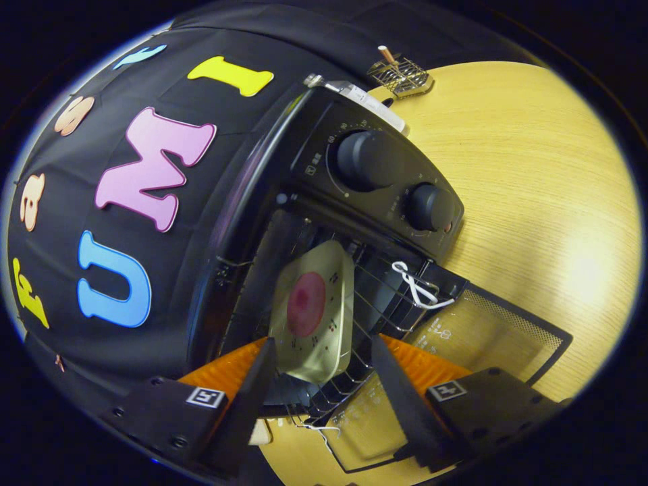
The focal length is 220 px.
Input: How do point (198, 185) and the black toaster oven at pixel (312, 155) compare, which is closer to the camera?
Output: the black toaster oven at pixel (312, 155)
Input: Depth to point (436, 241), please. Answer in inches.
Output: 6.8 in
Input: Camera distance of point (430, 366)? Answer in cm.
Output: 8.6 cm
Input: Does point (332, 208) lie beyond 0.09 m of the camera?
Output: yes
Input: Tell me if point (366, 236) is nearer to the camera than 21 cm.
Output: yes
